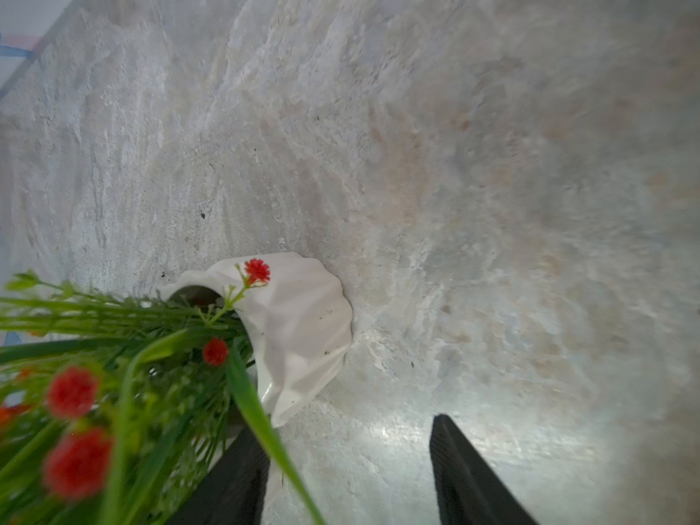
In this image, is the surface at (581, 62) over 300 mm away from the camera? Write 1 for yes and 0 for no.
0
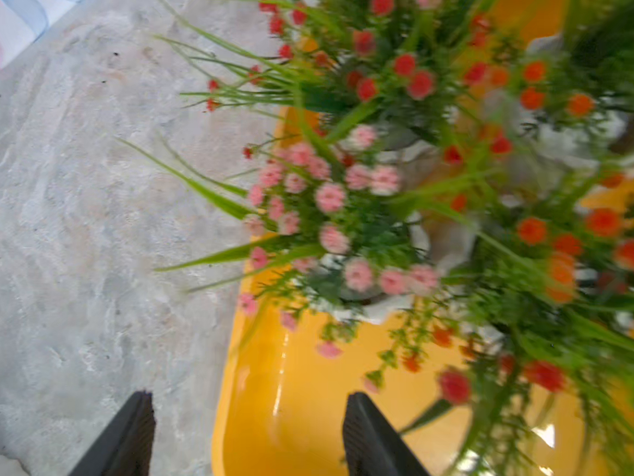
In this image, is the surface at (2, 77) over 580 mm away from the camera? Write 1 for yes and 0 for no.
0
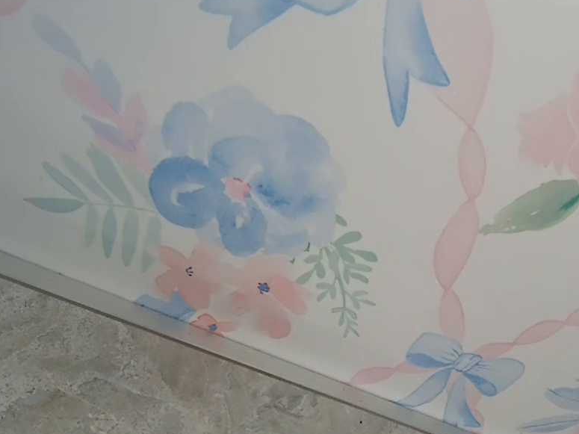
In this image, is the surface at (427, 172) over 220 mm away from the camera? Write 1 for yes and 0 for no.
1
